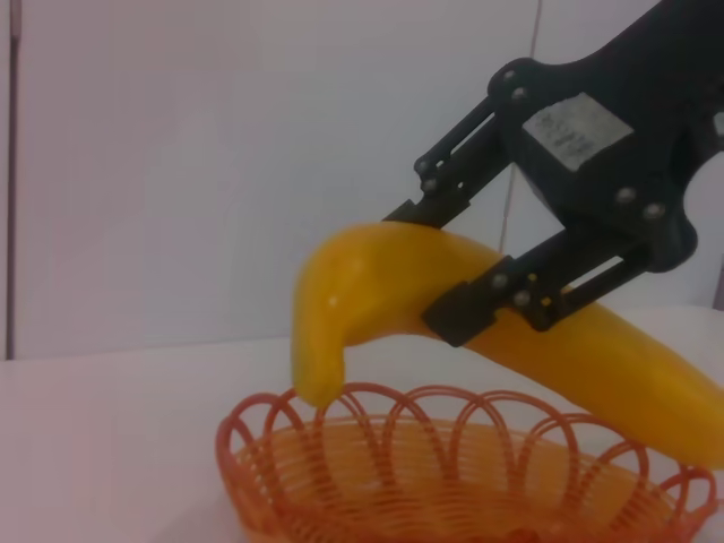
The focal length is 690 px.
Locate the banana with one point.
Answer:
[373,277]

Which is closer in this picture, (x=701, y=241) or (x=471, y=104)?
(x=471, y=104)

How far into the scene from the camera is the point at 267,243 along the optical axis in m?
0.503

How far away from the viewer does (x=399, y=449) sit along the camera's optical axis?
292 mm

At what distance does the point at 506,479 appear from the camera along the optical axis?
0.296 m

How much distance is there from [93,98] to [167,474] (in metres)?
0.231

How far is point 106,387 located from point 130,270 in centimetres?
9.0

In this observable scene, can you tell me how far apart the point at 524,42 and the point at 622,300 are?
1.083ft

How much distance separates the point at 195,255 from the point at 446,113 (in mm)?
235

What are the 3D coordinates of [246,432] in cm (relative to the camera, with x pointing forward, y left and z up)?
(33.9, 5.3, -7.8)

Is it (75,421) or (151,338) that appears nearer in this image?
(75,421)

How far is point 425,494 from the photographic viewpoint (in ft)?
0.938

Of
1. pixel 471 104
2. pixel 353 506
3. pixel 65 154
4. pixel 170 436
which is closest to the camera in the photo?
pixel 353 506

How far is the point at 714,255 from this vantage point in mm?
850

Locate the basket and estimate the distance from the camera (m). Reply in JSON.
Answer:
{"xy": [453, 476], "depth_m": 0.295}

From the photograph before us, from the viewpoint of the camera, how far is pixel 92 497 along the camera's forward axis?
28.3 cm

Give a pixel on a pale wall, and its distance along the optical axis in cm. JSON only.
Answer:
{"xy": [171, 170], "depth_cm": 44.9}

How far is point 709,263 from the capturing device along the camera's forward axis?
0.848m

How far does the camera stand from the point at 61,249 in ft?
1.394

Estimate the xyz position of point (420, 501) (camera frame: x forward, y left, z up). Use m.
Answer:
(0.282, -0.027, -0.093)
